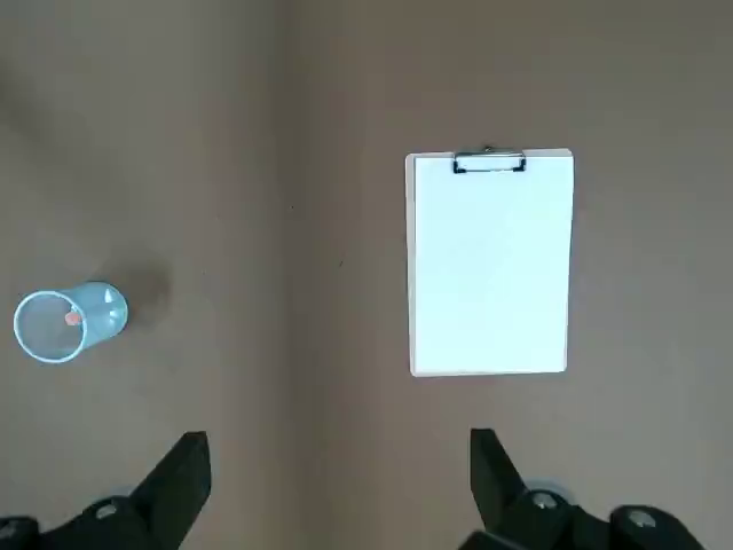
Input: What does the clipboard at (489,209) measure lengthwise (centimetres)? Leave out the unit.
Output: 31.4
